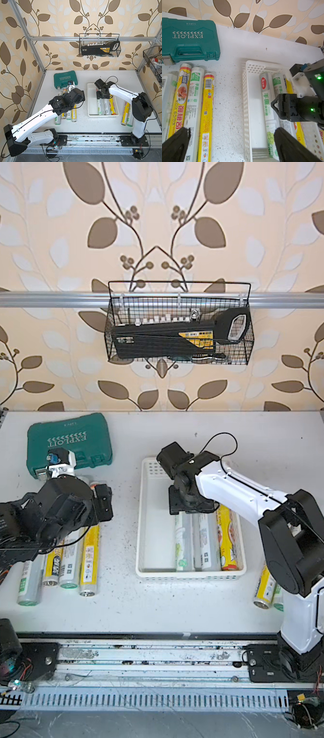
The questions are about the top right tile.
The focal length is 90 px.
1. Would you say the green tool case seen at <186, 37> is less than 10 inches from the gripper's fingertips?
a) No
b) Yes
a)
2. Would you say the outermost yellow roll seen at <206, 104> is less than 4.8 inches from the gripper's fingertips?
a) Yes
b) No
b)
